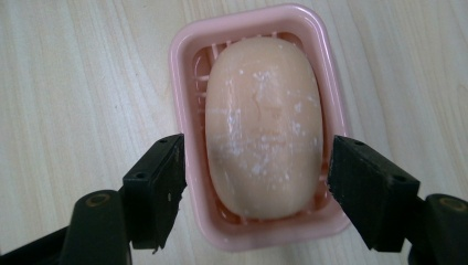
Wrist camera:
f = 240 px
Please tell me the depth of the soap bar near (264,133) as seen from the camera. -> 11.0 centimetres
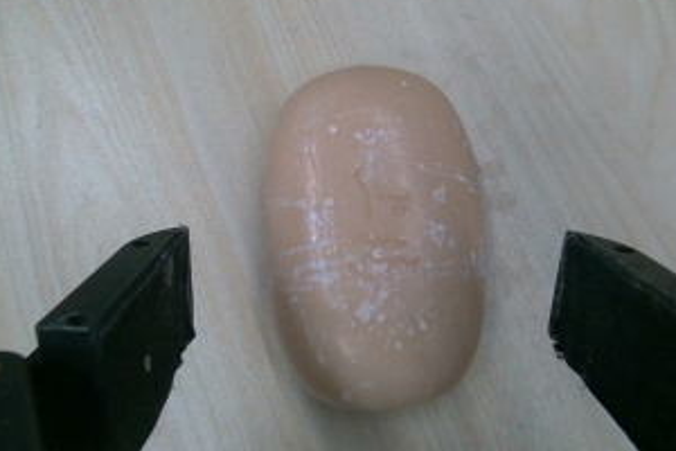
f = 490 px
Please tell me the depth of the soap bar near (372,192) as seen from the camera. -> 12.3 centimetres
